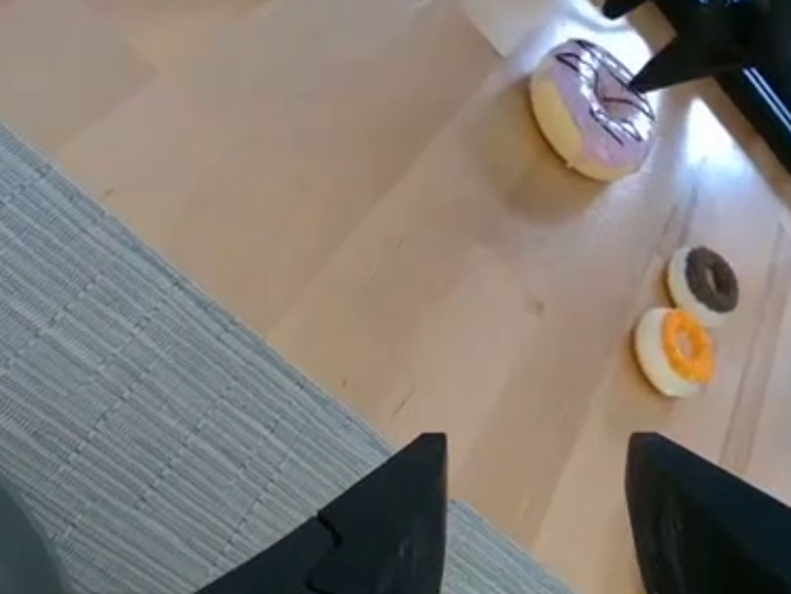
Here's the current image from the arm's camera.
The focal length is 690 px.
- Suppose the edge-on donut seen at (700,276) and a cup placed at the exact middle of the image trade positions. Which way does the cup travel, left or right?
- Right
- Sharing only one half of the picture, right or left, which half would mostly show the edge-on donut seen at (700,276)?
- Right
